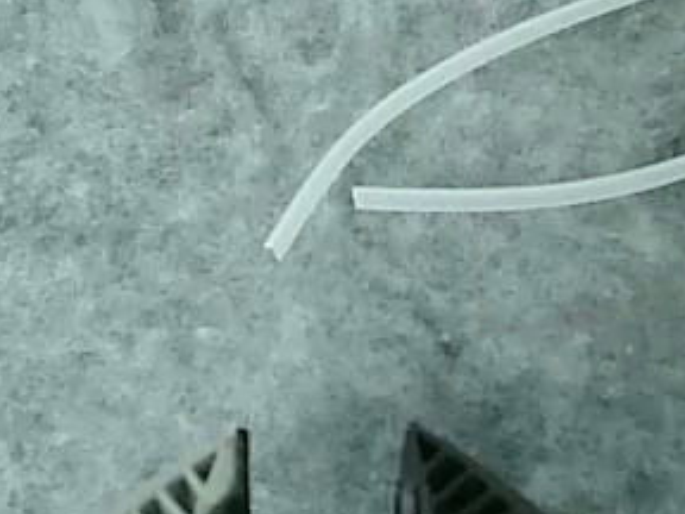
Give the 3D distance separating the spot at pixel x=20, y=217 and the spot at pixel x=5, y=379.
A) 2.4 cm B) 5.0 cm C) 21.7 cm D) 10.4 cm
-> A
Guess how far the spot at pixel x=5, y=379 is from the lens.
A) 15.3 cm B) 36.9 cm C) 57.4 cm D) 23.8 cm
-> A
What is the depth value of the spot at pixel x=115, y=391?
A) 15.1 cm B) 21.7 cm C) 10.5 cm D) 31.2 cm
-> A
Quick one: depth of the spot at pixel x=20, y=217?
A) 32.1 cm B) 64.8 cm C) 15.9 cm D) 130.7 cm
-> C
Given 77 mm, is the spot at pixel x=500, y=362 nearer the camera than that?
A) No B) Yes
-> A
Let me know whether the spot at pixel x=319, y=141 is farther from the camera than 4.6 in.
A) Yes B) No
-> A
